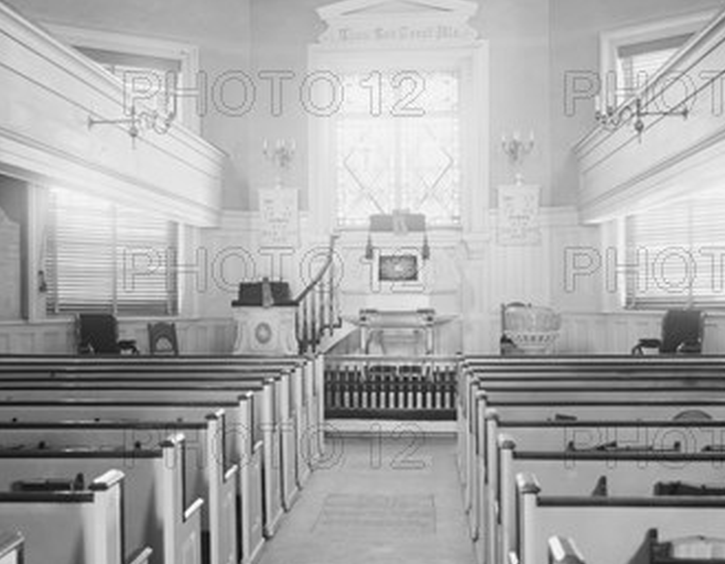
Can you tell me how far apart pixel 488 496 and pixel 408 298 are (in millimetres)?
6919

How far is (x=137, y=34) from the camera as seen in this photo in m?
12.5

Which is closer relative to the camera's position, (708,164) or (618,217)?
(708,164)

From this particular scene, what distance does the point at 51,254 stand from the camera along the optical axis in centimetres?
1167

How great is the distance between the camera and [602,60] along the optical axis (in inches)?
496

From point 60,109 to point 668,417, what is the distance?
485 centimetres

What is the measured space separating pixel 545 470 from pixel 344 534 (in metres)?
2.68

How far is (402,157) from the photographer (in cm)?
1358

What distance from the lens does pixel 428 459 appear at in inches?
346

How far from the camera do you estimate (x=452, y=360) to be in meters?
11.3

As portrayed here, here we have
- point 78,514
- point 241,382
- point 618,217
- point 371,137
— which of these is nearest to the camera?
point 78,514

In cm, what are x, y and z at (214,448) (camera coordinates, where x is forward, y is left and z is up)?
(468, 70, -78)

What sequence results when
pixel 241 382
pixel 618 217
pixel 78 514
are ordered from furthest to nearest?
pixel 618 217 > pixel 241 382 > pixel 78 514

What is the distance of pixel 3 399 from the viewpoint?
18.1ft

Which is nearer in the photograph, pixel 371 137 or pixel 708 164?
pixel 708 164

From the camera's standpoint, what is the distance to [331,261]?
12.0m

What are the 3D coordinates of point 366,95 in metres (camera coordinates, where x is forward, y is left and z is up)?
(13.51, -0.06, 2.58)

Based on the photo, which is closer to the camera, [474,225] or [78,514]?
[78,514]

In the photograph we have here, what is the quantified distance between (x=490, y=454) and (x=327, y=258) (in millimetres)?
8149

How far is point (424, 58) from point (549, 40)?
1694 millimetres

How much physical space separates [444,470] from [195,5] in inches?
300

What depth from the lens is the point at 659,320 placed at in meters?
12.1

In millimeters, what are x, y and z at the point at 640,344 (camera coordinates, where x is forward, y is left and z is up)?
(10846, -3025, -677)
